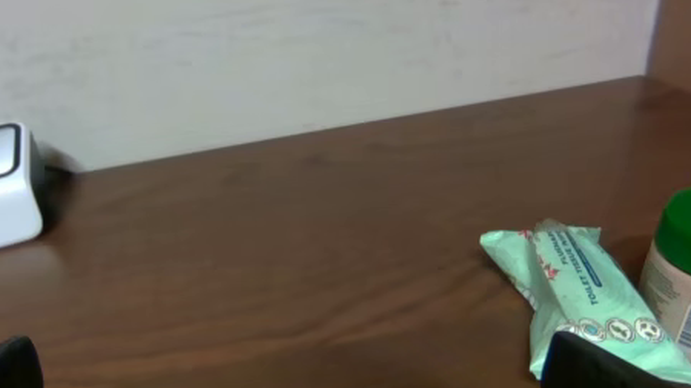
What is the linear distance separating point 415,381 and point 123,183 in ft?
1.316

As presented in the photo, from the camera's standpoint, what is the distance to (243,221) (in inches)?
17.98

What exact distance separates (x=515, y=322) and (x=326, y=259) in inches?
5.67

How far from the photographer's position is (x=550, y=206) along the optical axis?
44.6cm

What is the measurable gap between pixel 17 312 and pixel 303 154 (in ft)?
1.066

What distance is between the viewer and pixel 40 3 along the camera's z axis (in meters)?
0.475

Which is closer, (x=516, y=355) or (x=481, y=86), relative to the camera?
(x=516, y=355)

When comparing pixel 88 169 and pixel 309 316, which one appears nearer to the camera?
pixel 309 316

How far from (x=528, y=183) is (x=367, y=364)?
25.8 cm

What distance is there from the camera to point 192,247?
42.5 centimetres

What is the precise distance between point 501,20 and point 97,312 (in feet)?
1.753

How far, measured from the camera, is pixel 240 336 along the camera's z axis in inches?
13.09

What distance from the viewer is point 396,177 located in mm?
507

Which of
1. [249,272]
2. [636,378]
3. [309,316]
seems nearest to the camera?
[636,378]

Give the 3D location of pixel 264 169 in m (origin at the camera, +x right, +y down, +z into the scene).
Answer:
(-0.090, -0.027, 0.545)

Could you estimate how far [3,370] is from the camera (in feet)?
0.249

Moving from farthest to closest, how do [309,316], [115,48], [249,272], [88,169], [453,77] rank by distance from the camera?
[453,77]
[88,169]
[115,48]
[249,272]
[309,316]

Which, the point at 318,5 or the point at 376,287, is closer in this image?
the point at 376,287

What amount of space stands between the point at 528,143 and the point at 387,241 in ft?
0.752

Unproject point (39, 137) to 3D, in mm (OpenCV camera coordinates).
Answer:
(-355, -66, 539)

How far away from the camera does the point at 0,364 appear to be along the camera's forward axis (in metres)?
0.076

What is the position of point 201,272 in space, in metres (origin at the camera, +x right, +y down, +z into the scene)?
(-0.117, 0.064, 0.394)

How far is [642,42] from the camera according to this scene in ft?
2.202
